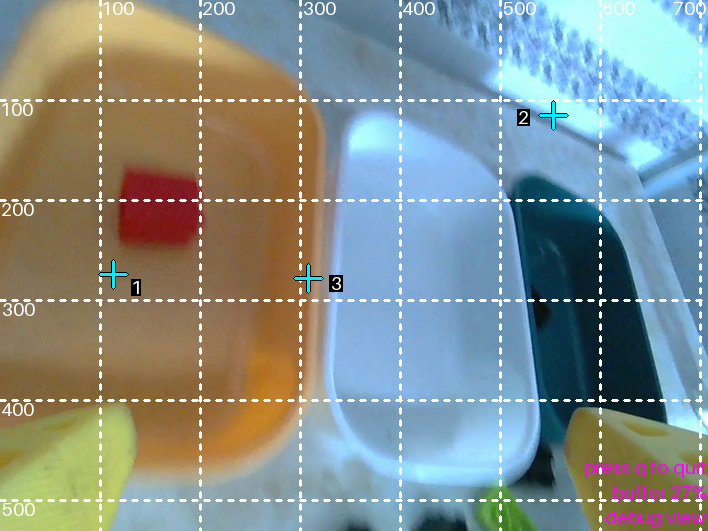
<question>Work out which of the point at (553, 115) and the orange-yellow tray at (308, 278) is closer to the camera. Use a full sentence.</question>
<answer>From the camera's viewpoint, the closer of the point at (553, 115) and the orange-yellow tray at (308, 278) is the orange-yellow tray at (308, 278).</answer>
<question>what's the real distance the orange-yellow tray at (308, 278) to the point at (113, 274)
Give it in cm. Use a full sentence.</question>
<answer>The distance from the orange-yellow tray at (308, 278) to the point at (113, 274) is 11.1 centimetres.</answer>
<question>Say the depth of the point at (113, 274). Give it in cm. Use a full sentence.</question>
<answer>The point at (113, 274) lies at roughly 24.4 centimetres from the camera.</answer>
